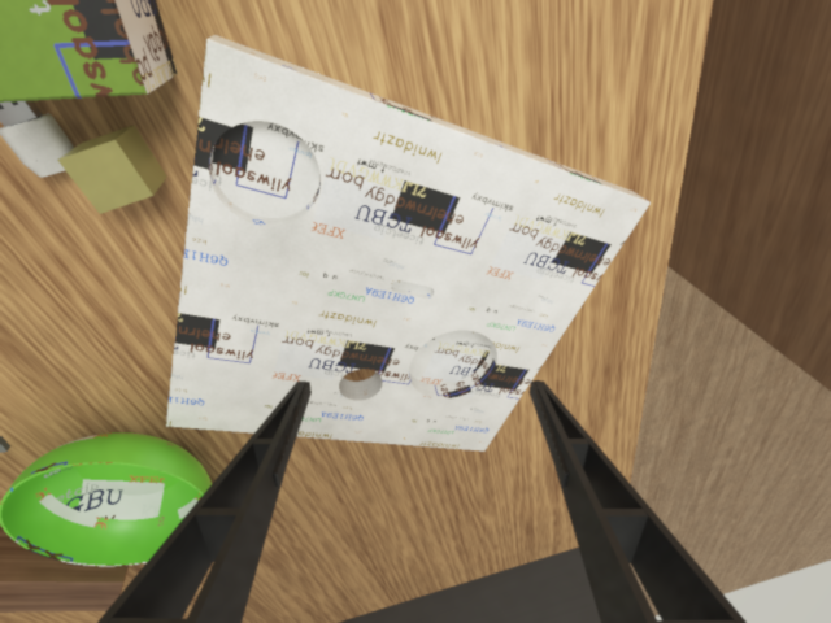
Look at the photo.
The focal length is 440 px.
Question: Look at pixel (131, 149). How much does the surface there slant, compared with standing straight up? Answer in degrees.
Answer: 1

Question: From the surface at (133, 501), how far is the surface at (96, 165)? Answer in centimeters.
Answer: 23.1

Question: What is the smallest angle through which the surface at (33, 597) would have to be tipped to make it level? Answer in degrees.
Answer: 0

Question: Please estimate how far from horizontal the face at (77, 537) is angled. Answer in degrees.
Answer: 73

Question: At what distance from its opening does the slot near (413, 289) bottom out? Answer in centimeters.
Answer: 0.4

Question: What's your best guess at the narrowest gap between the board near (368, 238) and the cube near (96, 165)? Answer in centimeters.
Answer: 1.2

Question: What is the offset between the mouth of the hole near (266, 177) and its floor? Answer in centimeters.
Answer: 0.8

